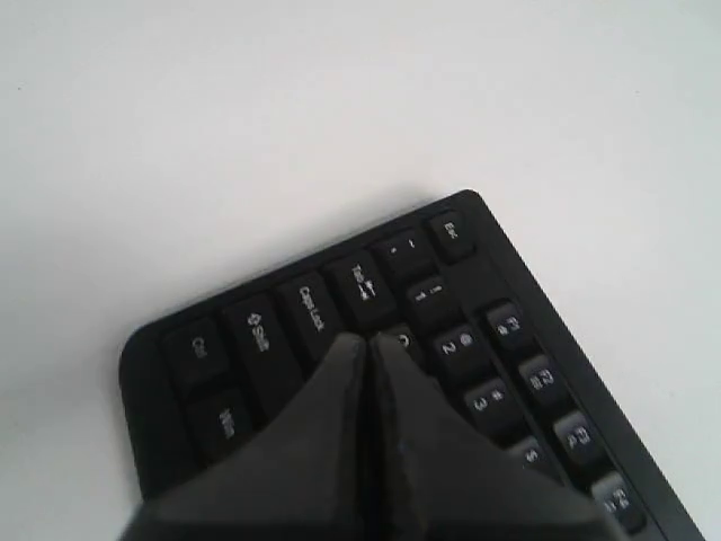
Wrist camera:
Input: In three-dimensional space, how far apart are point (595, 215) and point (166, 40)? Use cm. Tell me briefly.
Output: As the crow flies, point (595, 215) to point (166, 40) is 20.3 centimeters.
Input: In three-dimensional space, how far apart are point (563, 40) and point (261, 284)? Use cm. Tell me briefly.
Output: As the crow flies, point (563, 40) to point (261, 284) is 19.4 centimeters.
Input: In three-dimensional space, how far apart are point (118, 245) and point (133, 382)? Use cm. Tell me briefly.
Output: As the crow flies, point (118, 245) to point (133, 382) is 5.8 centimeters.
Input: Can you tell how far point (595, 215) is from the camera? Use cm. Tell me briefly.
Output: The range from the camera to point (595, 215) is 23.2 centimeters.
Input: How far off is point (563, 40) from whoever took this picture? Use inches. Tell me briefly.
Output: The estimated depth of point (563, 40) from the camera is 10.8 inches.
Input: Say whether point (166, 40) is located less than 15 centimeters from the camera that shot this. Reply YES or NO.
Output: NO
